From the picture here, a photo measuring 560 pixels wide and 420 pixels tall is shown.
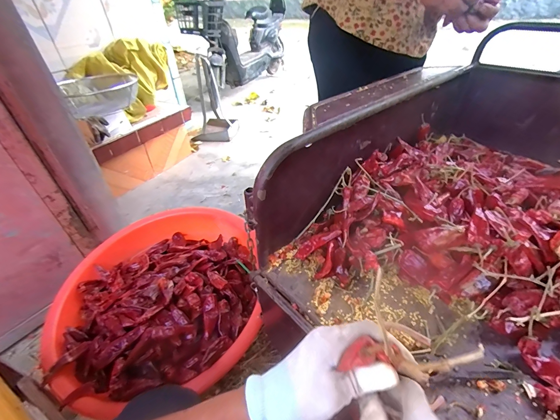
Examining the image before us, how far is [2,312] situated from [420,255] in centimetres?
110.5

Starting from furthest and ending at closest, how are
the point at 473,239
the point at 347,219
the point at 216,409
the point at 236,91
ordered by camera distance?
the point at 236,91, the point at 347,219, the point at 473,239, the point at 216,409

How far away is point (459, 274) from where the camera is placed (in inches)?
16.78

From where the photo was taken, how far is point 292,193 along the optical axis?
47.6 cm

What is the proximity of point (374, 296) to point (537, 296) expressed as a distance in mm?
216

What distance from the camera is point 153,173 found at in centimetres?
142.6

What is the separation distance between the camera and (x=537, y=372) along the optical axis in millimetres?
351

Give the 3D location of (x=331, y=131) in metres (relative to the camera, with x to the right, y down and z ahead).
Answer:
(0.083, -0.125, 0.444)

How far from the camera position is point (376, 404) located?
0.237 m

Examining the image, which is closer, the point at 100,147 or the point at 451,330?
the point at 451,330

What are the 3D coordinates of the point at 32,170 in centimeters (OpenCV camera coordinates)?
(-64.7, -10.3, 72.9)

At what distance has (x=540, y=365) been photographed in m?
0.353

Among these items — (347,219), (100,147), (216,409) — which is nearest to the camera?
(216,409)

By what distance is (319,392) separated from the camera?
229 mm

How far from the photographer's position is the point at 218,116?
191.3 centimetres

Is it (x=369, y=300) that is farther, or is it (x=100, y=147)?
(x=100, y=147)

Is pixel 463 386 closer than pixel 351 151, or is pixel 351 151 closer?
pixel 463 386

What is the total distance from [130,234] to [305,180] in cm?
66.0

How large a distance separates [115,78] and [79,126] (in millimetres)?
343

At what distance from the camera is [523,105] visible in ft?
2.358

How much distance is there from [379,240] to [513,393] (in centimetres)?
25.1

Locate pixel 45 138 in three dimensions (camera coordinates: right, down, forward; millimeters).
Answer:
(-645, -197, 766)

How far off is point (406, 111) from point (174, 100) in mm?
1554
